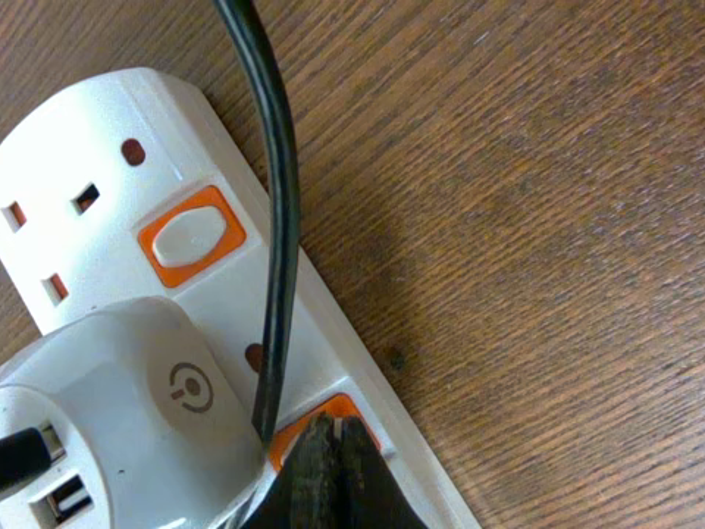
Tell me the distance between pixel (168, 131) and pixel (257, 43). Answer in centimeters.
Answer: Just about 5 centimeters.
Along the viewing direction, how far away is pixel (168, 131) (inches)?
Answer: 4 inches, roughly.
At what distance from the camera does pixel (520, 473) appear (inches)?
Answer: That's 4 inches.
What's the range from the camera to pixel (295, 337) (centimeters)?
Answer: 10 centimeters from the camera.
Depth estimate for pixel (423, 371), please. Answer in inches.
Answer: I'd estimate 5 inches.
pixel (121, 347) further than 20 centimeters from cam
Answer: no
